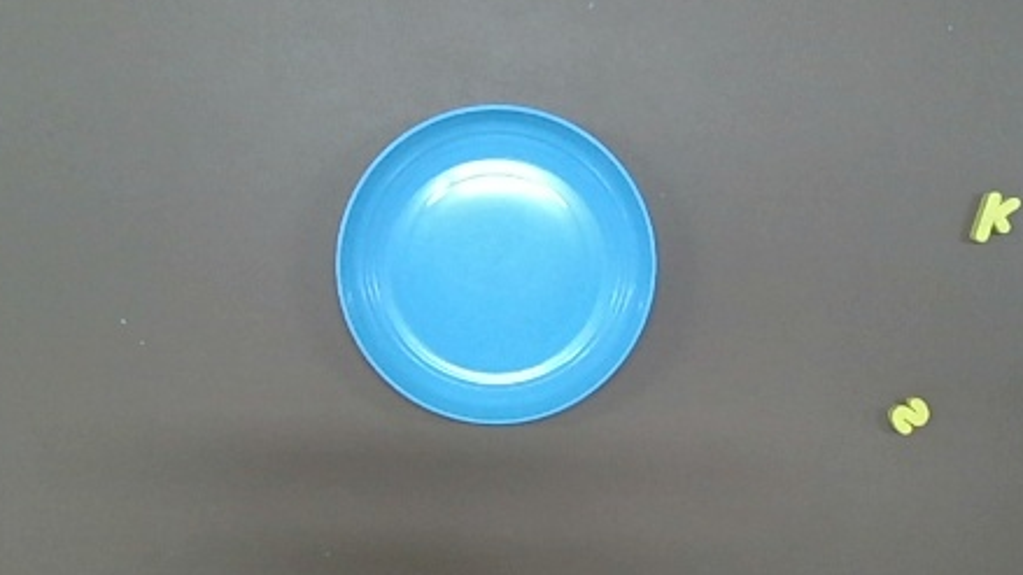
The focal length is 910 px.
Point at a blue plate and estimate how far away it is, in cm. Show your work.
Location: (495, 243)
Opposite edges: (336, 264), (655, 264)
Size in pixels = 655 - 336 = 319 px
True size ≈ 19.8 cm
Depth = focal length · true size / size in pixels = 910 · 19.8 / 319 = 56.5 cm
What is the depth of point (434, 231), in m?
0.572
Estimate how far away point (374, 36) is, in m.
0.564
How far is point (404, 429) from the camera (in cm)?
59.3
